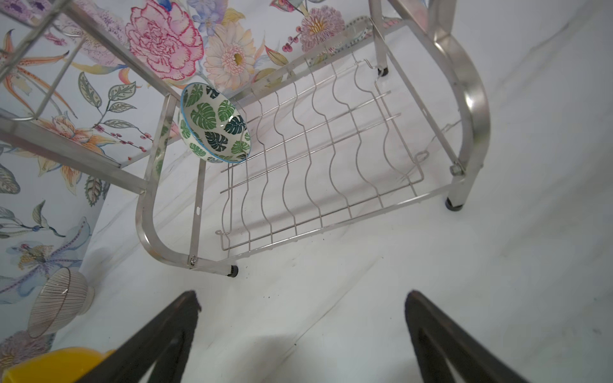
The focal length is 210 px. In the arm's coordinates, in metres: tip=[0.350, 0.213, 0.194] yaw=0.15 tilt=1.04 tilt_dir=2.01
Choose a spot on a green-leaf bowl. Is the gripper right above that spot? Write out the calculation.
Green-leaf bowl: pixel (215, 122)
Going straight down, the gripper lands at: (368, 305)
Error right in the image ~ -0.194 m
Error up in the image ~ 0.257 m
Image right, in the arm's axes = (cos(yaw), sin(yaw)) = (cos(0.15), sin(0.15)) = (0.989, 0.149)
Image up, in the arm's axes = (-sin(yaw), cos(yaw)) = (-0.149, 0.989)
Move = error right * image right + error up * image up = -0.194 * (0.989, 0.149) + 0.257 * (-0.149, 0.989) = (-0.230, 0.225) m
Goal = tip + move = (0.350, 0.213) + (-0.230, 0.225) = (0.120, 0.438) m
Distance to move = sqrt((-0.230)**2 + 0.225**2) = 0.322 m
Lined up (within 0.02 m)? 0.322 >= 0.02, so no
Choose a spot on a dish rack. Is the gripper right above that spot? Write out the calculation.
Dish rack: pixel (477, 109)
Going straight down, the gripper lands at: (368, 305)
Error right in the image ~ 0.108 m
Error up in the image ~ 0.099 m
Image right, in the arm's axes = (cos(yaw), sin(yaw)) = (cos(0.15), sin(0.15)) = (0.989, 0.149)
Image up, in the arm's axes = (-sin(yaw), cos(yaw)) = (-0.149, 0.989)
Move = error right * image right + error up * image up = 0.108 * (0.989, 0.149) + 0.099 * (-0.149, 0.989) = (0.092, 0.114) m
Goal = tip + move = (0.350, 0.213) + (0.092, 0.114) = (0.442, 0.327) m
Distance to move = sqrt(0.092**2 + 0.114**2) = 0.146 m
Lined up (within 0.02 m)? 0.146 >= 0.02, so no
